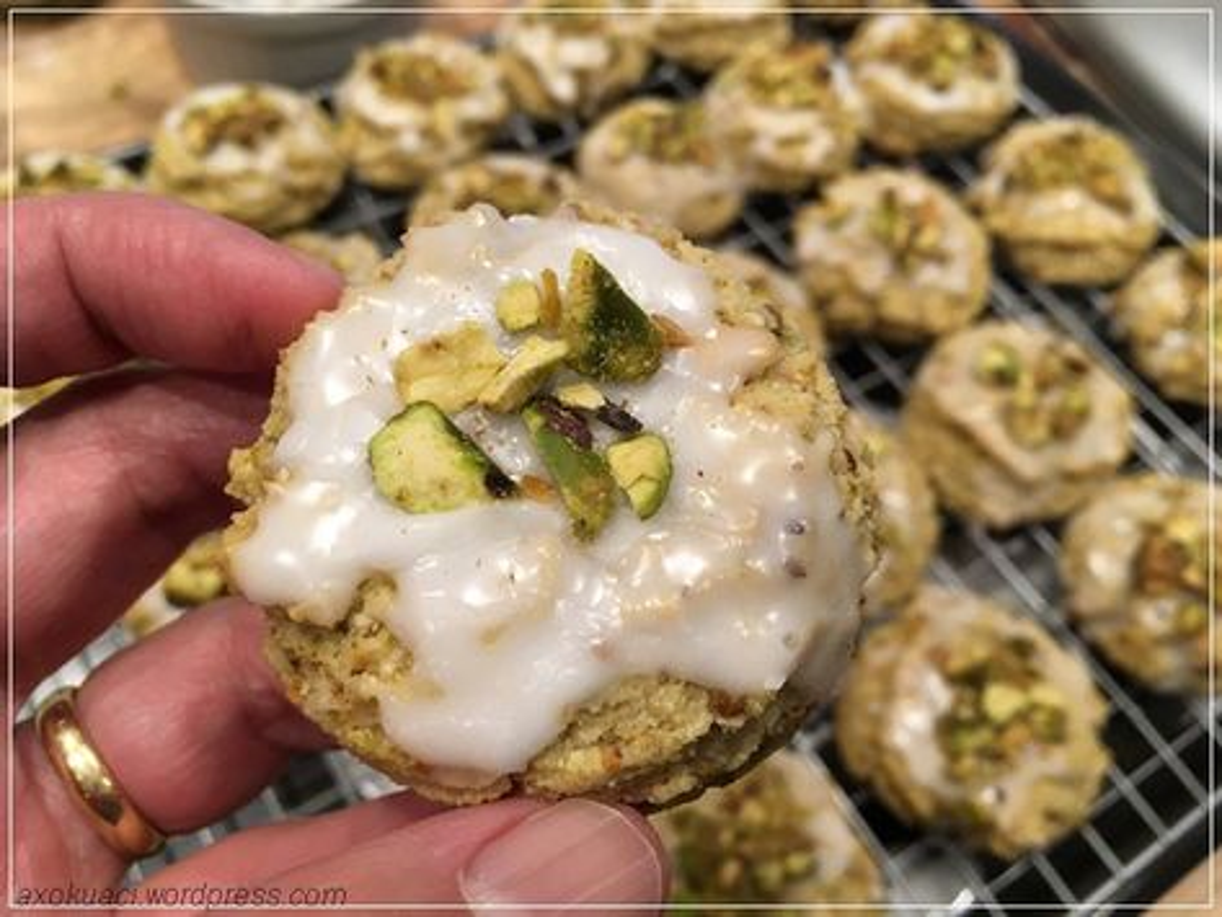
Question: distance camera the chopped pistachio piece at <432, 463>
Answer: 5.7 inches

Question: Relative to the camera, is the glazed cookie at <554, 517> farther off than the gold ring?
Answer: no

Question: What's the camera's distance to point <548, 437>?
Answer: 5.8 inches

